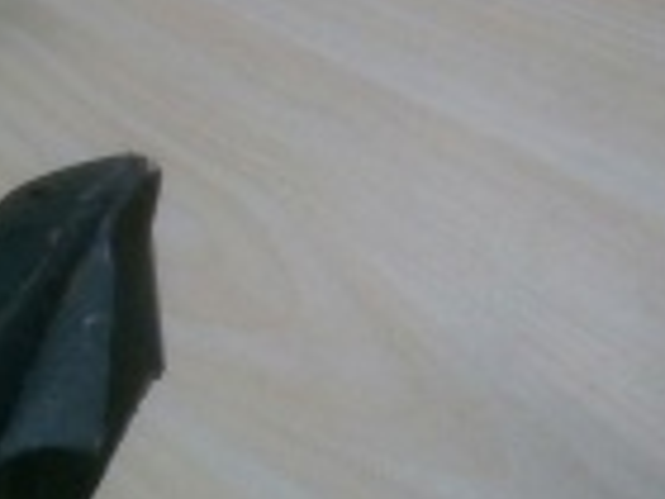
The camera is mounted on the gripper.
Query: Tell me if pixel (87,154) is beyond 14 centimetres from the camera.
[A] No
[B] Yes
Result: B
Query: Tell me the distance from the camera to pixel (387,83).
[A] 20.0 centimetres
[B] 13.8 centimetres
Result: A
Query: Along the viewing direction, how far away is pixel (387,216)?
[A] 26.1 centimetres
[B] 18.1 centimetres
Result: B
